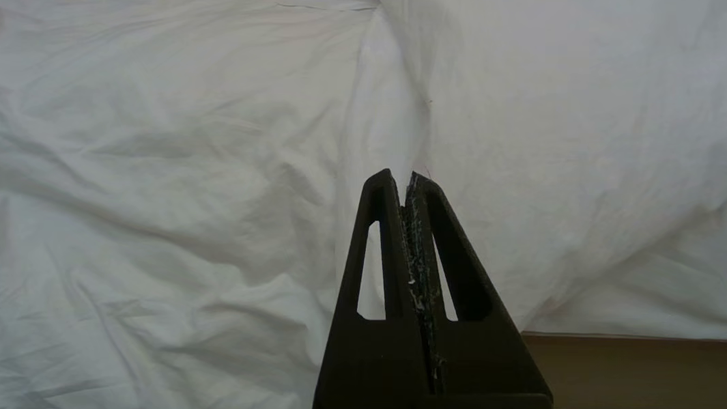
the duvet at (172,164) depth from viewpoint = 42.6 cm
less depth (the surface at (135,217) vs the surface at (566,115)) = the surface at (566,115)
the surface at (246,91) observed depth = 42.2 cm
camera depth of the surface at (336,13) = 52.4 cm
